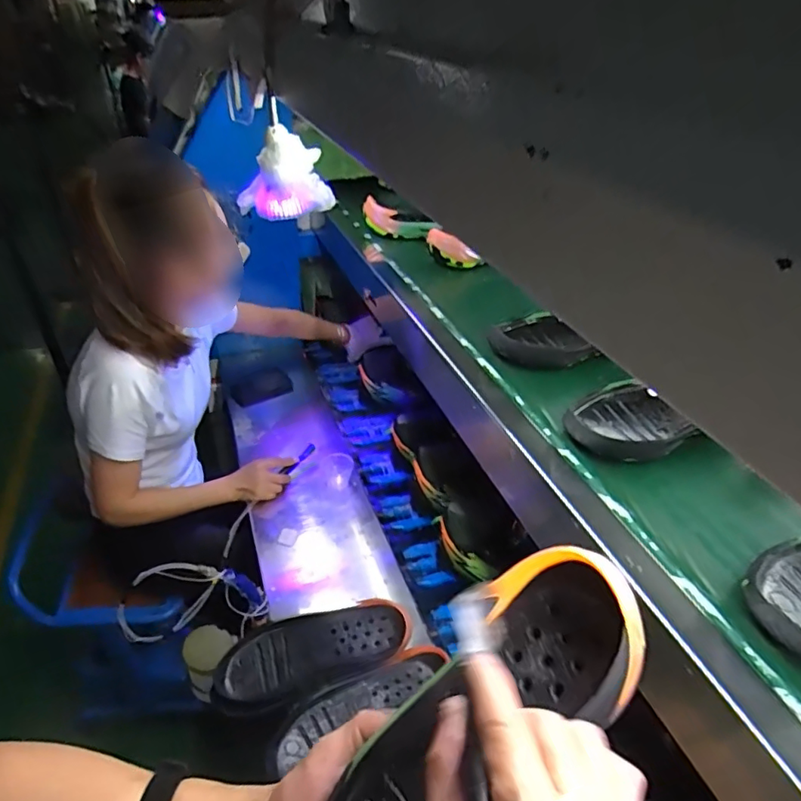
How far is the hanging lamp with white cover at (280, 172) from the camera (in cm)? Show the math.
Opposite edges: (236, 200), (336, 199)
Actual span ≈ 15.4 cm
Apparent span = √((336 - 236)² + (200 - 199)²) = 100 px
Focal length ≈ 550 px
Depth = focal length × actual span / apparent span = 550 × 15.4 / 100 = 84.7 cm
